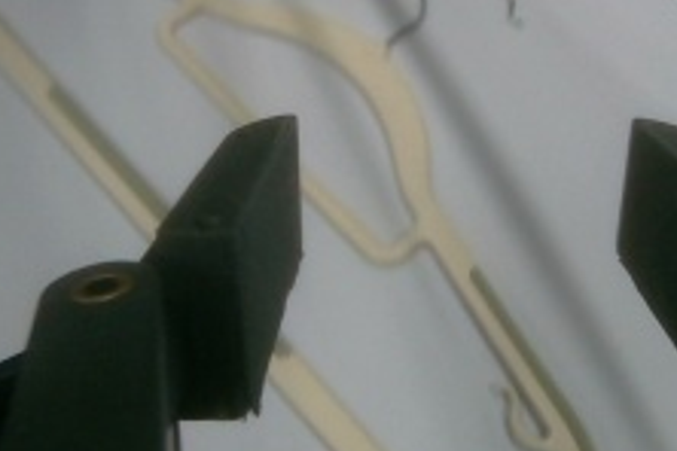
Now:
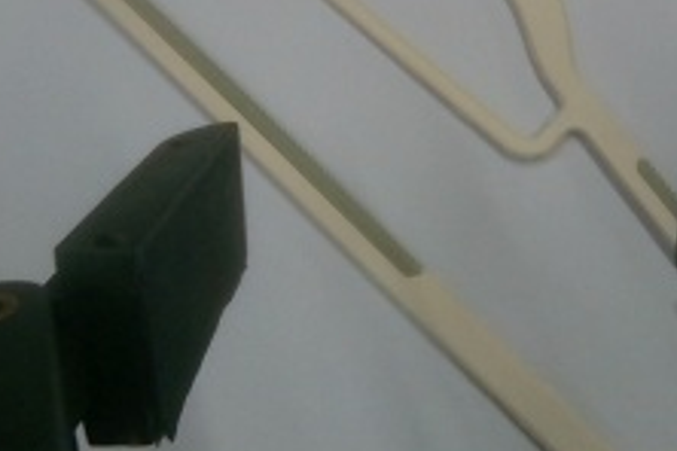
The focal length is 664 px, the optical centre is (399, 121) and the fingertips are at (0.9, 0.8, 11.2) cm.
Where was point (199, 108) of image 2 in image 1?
[125, 214]
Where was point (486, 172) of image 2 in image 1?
[350, 272]
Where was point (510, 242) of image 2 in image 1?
[364, 332]
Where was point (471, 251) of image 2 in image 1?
[332, 338]
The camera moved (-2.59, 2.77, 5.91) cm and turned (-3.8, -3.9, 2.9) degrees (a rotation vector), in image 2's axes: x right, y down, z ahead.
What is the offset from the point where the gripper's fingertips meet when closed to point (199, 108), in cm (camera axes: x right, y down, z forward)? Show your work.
Same point in image 1: (125, 214)
Lens distortion: small
Without the rotation = (125, 214) rotated by (3.8, 3.9, -2.9) degrees = (182, 180)
Shift in y = 180 - 108 = 72 px
Pixels from centre = 180 - 121 = 59 px
Depth = (focal length * move down - pixels from centre * move ahead) / shift = (664 * 2.77 - 59 * 5.91) / 72 = (1839.28 - 348.69) / 72 = 1490.59 / 72 = 20.7 cm
Right of the camera = (x - centre x) * depth / focal length = (199 - 399) * 20.7 / 664 = -6.2 cm
Down from the camera = (y - centre y) * depth / focal length = (108 - 121) * 20.7 / 664 = -0.4 cm
Offset = (right, down, depth) - fingertips = (-6.2, -0.4, 20.7) - (0.9, 0.8, 11.2) = (-7.1, -1.2, 9.5) cm
Would closing now pinch that exact spot? no
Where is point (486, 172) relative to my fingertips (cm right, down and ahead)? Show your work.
Same point in image 1: (350, 272)
Lens distortion: small
Without the rotation = (350, 272) rotated by (3.8, 3.9, -2.9) degrees = (402, 227)
Shift in x = 402 - 486 = -84 px
Pixels from centre = 402 - 399 = 3 px
Depth = (focal length * move right - pixels from centre * move ahead) / shift = (664 * (-2.59) - 3 * 5.91) / (-84) = (-1719.76 - 17.73) / (-84) = -1737.49 / (-84) = 20.7 cm
Right of the camera = (x - centre x) * depth / focal length = (486 - 399) * 20.7 / 664 = 2.7 cm
Down from the camera = (y - centre y) * depth / focal length = (172 - 121) * 20.7 / 664 = 1.6 cm
Offset = (right, down, depth) - fingertips = (2.7, 1.6, 20.7) - (0.9, 0.8, 11.2) = (1.8, 0.8, 9.5) cm
Would closing now pinch that exact spot? no
